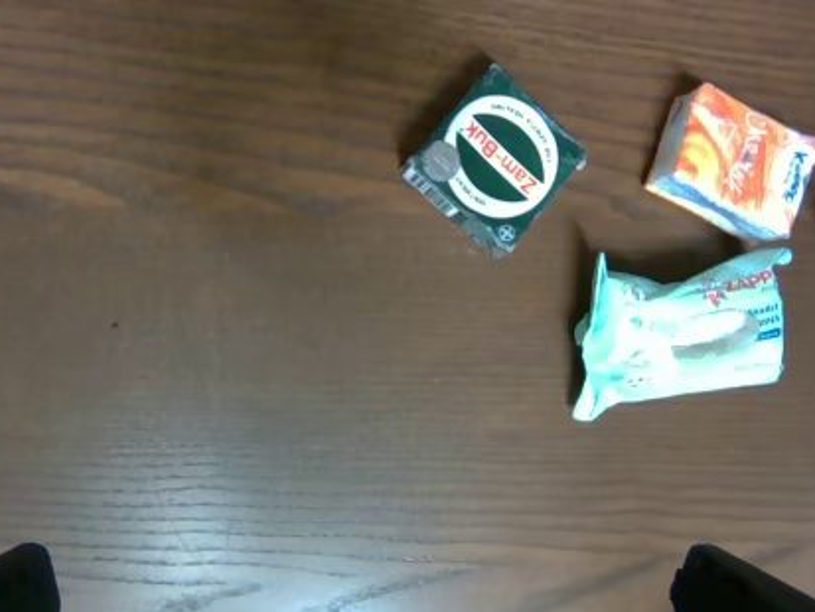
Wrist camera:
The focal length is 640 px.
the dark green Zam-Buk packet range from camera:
11.7 in.
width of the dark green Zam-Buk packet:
2.4 in.
